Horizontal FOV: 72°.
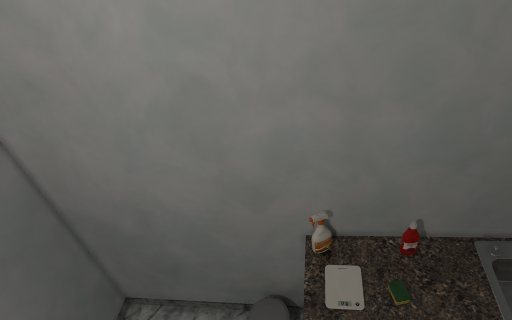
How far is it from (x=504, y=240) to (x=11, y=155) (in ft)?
8.142

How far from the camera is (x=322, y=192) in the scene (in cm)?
168.1

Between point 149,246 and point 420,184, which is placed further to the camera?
point 149,246

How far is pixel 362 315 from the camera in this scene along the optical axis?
5.097 feet

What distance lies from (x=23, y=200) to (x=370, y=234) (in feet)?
5.991

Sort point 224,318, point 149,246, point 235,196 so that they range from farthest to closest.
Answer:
point 224,318 > point 149,246 > point 235,196

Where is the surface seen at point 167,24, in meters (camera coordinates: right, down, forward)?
(-0.307, -0.470, 1.224)

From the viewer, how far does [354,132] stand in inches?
56.13

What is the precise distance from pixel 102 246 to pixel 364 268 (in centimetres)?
161.8

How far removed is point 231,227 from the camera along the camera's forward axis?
77.19 inches

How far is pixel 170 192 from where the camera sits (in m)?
1.827

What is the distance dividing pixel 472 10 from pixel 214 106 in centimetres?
93.0

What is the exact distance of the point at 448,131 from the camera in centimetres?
136.6

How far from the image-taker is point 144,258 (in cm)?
231.0

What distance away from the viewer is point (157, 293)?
2.627 metres

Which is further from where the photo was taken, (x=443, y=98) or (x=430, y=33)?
(x=443, y=98)

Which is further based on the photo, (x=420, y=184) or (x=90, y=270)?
(x=90, y=270)

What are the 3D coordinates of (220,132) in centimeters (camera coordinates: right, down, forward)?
(-15.2, -11.8, 151.6)

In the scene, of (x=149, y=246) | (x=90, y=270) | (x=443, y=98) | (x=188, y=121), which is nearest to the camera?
(x=443, y=98)

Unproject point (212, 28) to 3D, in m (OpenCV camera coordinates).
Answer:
(-0.149, -0.452, 1.213)

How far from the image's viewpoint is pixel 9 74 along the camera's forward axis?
4.774 feet

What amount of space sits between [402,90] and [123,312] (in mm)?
2520

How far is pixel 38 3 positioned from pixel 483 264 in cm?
212.6
